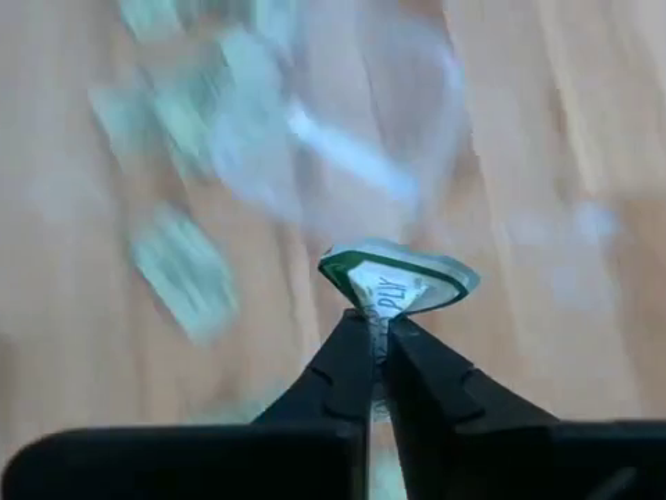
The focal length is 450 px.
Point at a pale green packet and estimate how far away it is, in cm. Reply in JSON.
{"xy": [182, 264], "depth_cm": 22.2}
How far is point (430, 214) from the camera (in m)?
0.209
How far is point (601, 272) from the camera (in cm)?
19.5
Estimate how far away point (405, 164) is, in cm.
21.3
